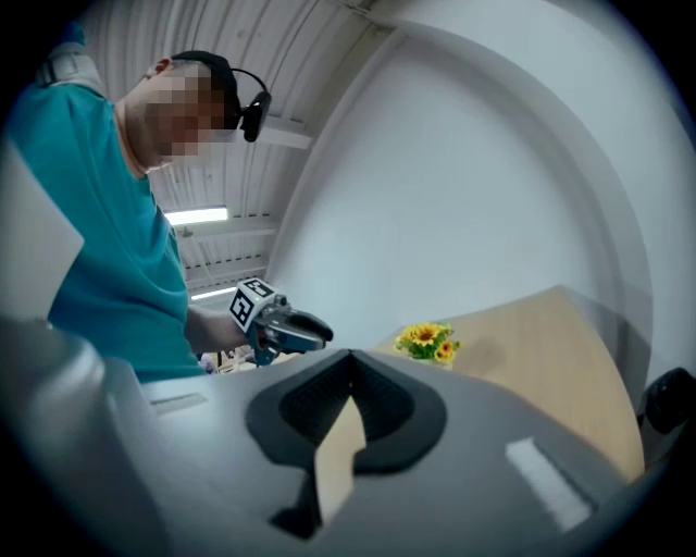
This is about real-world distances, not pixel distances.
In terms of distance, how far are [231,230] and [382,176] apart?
93.52 inches

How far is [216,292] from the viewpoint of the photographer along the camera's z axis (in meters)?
3.628

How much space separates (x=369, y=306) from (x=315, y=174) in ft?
4.922

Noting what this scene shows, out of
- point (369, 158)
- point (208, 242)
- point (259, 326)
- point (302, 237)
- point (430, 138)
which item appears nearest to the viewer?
point (259, 326)

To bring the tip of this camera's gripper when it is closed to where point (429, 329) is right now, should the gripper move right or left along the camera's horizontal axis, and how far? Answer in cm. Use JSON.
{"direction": "right", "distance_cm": 23.6}

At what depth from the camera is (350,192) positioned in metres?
1.298

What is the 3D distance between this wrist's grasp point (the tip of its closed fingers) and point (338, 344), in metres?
2.067

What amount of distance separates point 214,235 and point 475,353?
3032mm

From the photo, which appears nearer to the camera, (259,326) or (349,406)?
(259,326)

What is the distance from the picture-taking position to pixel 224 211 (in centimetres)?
139.1

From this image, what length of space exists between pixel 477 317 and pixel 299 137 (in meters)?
1.989

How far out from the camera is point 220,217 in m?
1.410

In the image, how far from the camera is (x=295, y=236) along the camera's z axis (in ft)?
7.668

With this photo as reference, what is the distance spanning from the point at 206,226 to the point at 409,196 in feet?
9.114

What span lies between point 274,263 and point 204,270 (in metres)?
1.703

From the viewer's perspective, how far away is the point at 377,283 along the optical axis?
1278 millimetres

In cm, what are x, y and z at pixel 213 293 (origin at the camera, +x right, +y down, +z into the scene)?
(-353.9, 49.5, 355.8)

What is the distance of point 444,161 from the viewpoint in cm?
70.9

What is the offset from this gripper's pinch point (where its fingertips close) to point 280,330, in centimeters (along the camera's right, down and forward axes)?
(-10.7, 3.9, 14.4)

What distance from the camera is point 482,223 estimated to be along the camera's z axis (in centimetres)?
65.3

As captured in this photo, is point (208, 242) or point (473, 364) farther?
point (208, 242)

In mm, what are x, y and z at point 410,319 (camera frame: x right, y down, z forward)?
(429, 318, 1096)

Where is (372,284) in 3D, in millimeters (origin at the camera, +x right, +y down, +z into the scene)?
(187, 84, 1327)

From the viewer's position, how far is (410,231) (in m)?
0.975

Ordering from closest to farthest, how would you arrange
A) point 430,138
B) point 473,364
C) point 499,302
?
point 473,364 < point 499,302 < point 430,138

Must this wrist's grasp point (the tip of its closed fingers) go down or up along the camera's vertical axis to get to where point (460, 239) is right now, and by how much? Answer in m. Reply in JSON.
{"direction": "up", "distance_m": 0.233}
